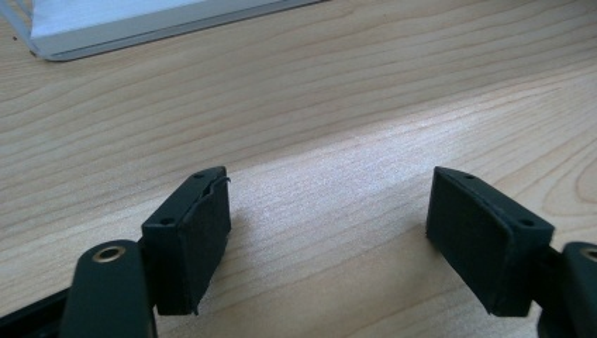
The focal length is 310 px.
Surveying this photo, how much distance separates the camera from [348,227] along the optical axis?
0.345ft

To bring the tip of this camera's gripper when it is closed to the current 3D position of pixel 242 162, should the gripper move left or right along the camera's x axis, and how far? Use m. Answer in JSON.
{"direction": "left", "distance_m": 0.032}

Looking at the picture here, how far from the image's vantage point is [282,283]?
9.6 centimetres

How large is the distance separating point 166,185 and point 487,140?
0.13 meters

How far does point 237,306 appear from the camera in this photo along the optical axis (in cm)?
9.3

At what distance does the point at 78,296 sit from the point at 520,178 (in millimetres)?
138

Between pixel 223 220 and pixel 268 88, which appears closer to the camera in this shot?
pixel 223 220

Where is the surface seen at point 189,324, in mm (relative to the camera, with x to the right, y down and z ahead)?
(-32, 46, 90)

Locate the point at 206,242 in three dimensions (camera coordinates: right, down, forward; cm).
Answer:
(-2.3, 1.8, 7.5)

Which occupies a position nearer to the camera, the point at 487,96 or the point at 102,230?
the point at 102,230

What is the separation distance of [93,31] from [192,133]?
70 mm

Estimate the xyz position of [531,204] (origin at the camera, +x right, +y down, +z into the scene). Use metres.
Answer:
(0.085, 0.013, 0.109)

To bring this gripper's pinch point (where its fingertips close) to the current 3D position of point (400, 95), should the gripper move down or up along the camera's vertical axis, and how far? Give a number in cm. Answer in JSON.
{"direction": "up", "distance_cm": 3.9}

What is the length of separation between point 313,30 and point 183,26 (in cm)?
6.5

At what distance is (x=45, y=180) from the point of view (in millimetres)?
114

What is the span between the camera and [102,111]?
130 millimetres

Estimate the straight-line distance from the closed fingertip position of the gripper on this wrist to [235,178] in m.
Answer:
0.03

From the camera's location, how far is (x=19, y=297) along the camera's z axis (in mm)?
94

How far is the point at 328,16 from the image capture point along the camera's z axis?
0.537 feet

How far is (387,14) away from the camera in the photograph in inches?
6.46

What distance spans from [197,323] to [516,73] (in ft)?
0.56

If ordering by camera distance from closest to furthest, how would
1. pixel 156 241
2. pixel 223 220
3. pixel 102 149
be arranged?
pixel 156 241 → pixel 223 220 → pixel 102 149

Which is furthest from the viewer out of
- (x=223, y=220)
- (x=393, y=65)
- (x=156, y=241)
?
(x=393, y=65)

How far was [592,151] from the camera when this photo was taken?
12.1 centimetres

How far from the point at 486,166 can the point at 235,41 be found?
12.7 cm

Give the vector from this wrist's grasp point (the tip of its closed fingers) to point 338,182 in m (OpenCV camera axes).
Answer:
(0.005, -0.001, 0.001)
